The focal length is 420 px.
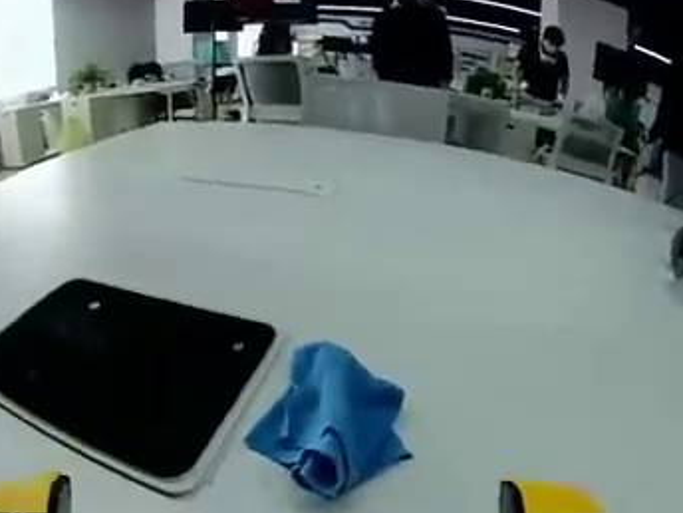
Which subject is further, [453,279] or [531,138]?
[531,138]

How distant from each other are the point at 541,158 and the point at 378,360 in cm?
268.8

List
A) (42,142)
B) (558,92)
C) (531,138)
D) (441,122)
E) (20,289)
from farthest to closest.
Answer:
(42,142)
(558,92)
(531,138)
(441,122)
(20,289)

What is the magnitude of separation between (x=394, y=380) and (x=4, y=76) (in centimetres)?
565.5

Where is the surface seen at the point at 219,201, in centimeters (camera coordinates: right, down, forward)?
(-17.5, -8.2, 59.0)

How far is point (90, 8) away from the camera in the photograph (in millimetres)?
4560

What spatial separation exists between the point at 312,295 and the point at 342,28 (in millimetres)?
6347

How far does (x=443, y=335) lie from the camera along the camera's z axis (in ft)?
1.130

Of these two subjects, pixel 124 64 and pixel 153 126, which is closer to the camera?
pixel 153 126

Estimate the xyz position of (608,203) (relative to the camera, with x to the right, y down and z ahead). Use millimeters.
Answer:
(657, -140, 870)

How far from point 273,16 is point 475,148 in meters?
2.252

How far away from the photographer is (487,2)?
16.413 ft

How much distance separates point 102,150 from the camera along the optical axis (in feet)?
3.103

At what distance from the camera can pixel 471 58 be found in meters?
5.428

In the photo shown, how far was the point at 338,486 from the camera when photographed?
181mm

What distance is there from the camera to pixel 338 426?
0.633ft

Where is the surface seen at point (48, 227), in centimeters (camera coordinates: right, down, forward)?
(-40.7, -5.0, 48.6)

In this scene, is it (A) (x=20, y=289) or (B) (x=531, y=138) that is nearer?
(A) (x=20, y=289)

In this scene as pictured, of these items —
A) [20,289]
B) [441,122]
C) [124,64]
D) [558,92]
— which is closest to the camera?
[20,289]

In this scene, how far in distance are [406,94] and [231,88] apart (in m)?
4.153

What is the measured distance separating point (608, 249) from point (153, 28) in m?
7.402

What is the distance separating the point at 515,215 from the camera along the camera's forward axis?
0.661 meters

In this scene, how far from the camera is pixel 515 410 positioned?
0.884 feet
